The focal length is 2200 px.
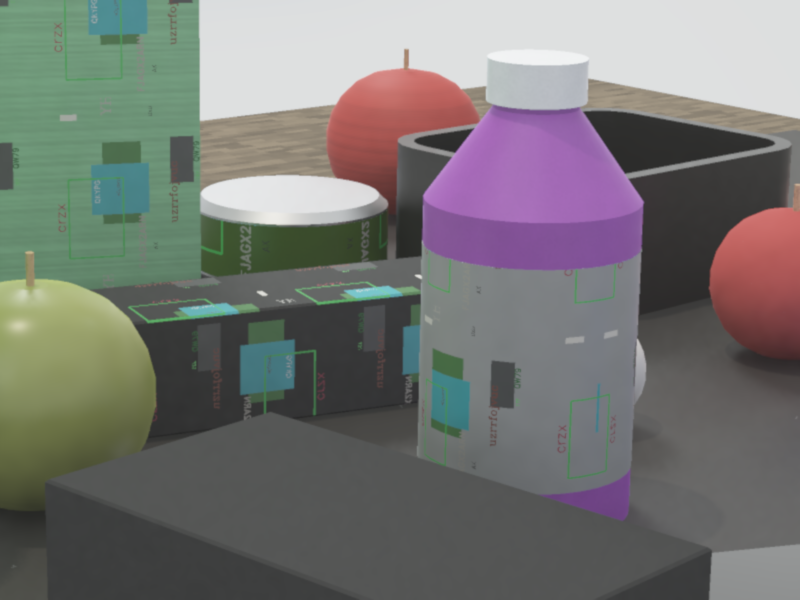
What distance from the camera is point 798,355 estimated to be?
32.73 inches

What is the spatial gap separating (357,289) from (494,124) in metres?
0.144

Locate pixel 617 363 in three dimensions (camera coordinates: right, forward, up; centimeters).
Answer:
(6.4, 65.2, -1.9)

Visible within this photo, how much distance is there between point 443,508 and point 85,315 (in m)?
0.144

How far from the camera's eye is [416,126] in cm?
103.6

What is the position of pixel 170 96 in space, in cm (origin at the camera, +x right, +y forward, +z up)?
(-8.5, 81.6, 7.5)

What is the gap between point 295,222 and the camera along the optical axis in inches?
36.05

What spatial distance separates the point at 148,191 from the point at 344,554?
0.316m

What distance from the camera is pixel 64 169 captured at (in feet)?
2.661

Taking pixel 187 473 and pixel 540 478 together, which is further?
pixel 540 478

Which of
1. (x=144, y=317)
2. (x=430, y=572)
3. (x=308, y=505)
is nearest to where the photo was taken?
(x=430, y=572)

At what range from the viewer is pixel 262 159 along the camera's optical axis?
5.734 m

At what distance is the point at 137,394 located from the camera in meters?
0.656

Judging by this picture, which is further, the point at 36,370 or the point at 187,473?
the point at 36,370

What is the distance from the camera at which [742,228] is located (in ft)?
2.741

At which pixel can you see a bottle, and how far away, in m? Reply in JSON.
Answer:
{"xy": [532, 294], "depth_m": 0.634}

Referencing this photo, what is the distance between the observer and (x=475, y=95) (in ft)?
22.175

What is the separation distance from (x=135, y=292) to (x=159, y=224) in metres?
0.067
